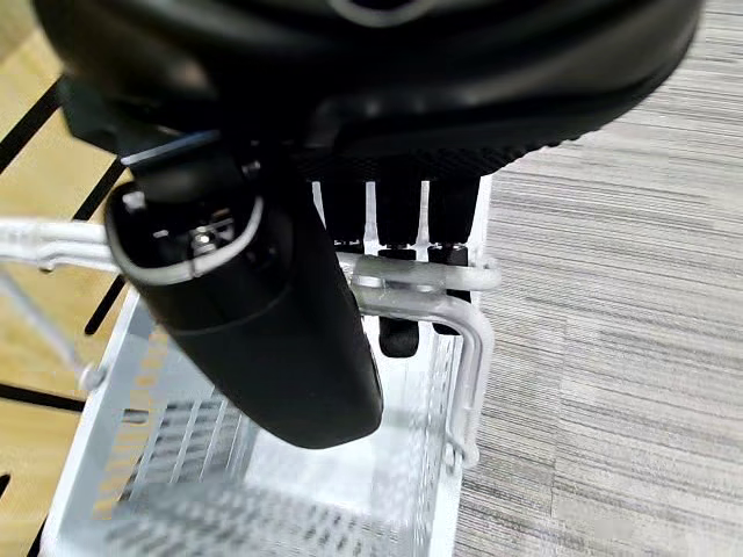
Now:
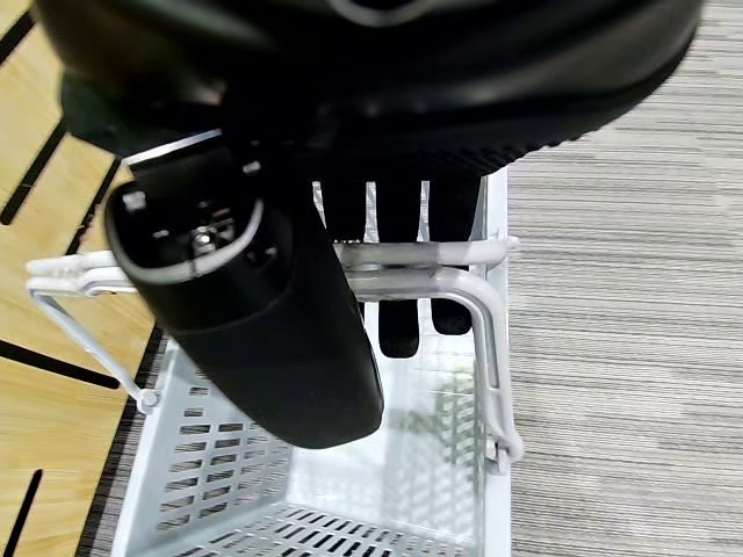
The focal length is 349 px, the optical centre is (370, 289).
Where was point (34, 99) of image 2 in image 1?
hidden
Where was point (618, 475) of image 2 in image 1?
out of view
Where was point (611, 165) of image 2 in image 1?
[731, 233]
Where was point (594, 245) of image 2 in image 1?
[698, 335]
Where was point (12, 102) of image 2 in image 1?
[58, 138]
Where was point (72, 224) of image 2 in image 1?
hidden
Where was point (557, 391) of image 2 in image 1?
[625, 517]
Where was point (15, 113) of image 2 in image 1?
[61, 150]
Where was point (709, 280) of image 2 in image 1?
out of view
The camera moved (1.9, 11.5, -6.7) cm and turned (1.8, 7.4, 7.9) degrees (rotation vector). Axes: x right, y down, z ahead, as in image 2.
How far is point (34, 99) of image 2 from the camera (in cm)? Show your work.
Same point in image 1: hidden, so can't triangulate
Depth ≈ 41.5 cm
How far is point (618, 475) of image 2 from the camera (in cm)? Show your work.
Same point in image 1: out of view, so can't triangulate
Depth ≈ 52.4 cm
